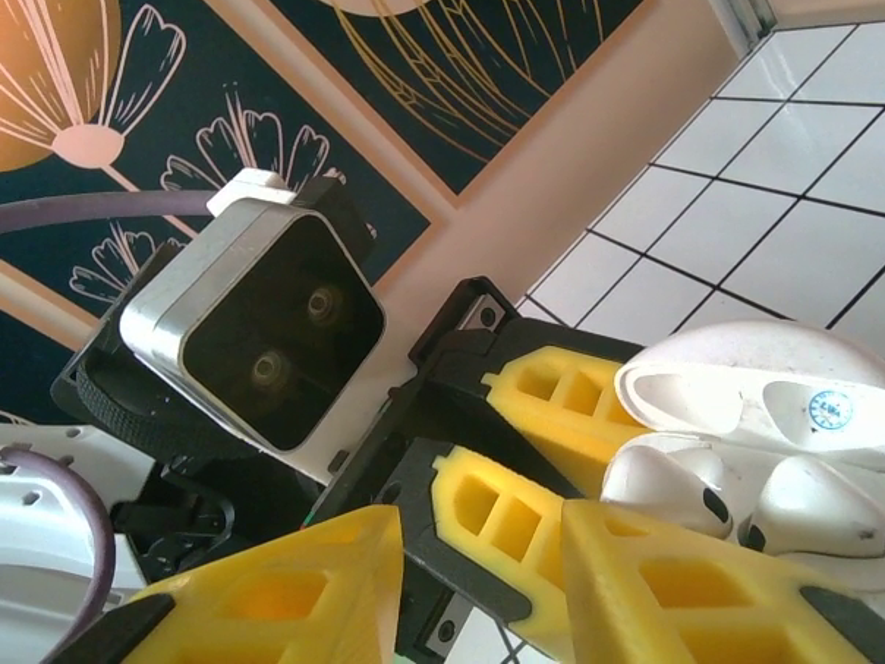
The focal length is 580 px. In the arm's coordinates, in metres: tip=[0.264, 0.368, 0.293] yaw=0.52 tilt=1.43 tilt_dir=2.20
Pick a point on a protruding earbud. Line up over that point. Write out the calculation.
Protruding earbud: at (646, 481)
Going straight down, the gripper lands at: (557, 586)
Offset right in the picture ≈ 0.025 m
Offset up in the picture ≈ 0.005 m
Picture right, in the arm's axes = (cos(yaw), sin(yaw)) = (cos(0.52), sin(0.52)) = (0.868, 0.497)
Picture up, in the arm's axes = (-sin(yaw), cos(yaw)) = (-0.497, 0.868)
Move = offset right · picture right + offset up · picture up = 0.025 · (0.868, 0.497) + 0.005 · (-0.497, 0.868) = (0.019, 0.017) m
Goal = tip + move = (0.264, 0.368) + (0.019, 0.017) = (0.283, 0.385) m
Length of the move = √(0.019² + 0.017²) = 0.025 m
Already lined up (within 0.02 m)? 0.025 ≥ 0.02, so no
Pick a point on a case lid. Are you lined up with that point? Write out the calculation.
Case lid: at (780, 386)
Going straight down, the gripper lands at: (557, 586)
Offset right in the picture ≈ 0.050 m
Offset up in the picture ≈ 0.011 m
Picture right, in the arm's axes = (cos(yaw), sin(yaw)) = (cos(0.52), sin(0.52)) = (0.868, 0.497)
Picture up, in the arm's axes = (-sin(yaw), cos(yaw)) = (-0.497, 0.868)
Move = offset right · picture right + offset up · picture up = 0.050 · (0.868, 0.497) + 0.011 · (-0.497, 0.868) = (0.038, 0.034) m
Goal = tip + move = (0.264, 0.368) + (0.038, 0.034) = (0.302, 0.402) m
Length of the move = √(0.038² + 0.034²) = 0.051 m
Lined up (within 0.02 m)? 0.051 ≥ 0.02, so no
